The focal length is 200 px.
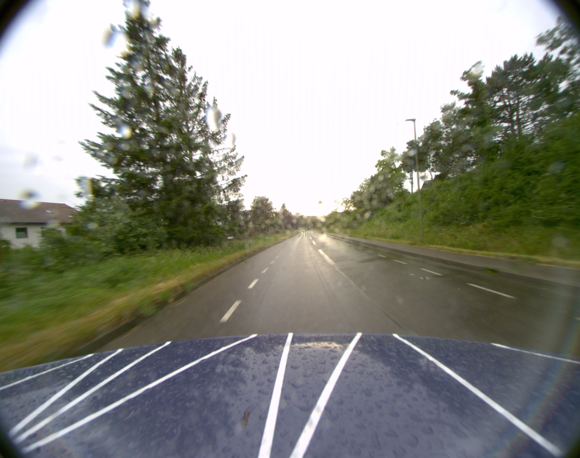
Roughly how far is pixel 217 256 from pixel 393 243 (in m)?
13.3

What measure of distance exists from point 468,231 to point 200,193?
15128 millimetres

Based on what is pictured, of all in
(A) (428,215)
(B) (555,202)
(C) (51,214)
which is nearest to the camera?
(B) (555,202)

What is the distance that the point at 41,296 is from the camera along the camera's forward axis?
3.77m

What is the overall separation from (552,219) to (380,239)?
40.4 feet

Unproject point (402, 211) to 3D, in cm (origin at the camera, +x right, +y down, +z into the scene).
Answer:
(1236, -220, 2259)

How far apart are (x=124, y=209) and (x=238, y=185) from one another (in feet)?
27.0

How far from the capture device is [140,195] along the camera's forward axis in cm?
1114

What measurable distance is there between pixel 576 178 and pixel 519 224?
260 centimetres

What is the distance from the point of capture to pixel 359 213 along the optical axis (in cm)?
4008

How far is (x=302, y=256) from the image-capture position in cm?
1213

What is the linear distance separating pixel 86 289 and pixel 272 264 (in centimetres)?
645

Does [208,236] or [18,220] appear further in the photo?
[18,220]

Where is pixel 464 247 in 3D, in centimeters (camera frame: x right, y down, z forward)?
(904, 83, 1061)

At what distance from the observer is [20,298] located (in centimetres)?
409

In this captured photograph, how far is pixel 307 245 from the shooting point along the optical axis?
2043 cm

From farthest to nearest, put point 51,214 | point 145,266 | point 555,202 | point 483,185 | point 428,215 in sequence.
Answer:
point 51,214 → point 428,215 → point 483,185 → point 555,202 → point 145,266

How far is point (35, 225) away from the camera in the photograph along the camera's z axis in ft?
81.3

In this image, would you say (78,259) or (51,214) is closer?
(78,259)

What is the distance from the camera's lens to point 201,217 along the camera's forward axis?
1106 centimetres

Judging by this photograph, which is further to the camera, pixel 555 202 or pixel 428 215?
pixel 428 215

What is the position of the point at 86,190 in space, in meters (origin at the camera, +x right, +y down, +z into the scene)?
(-10.51, -2.09, 10.44)

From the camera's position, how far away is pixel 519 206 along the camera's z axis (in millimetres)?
9845
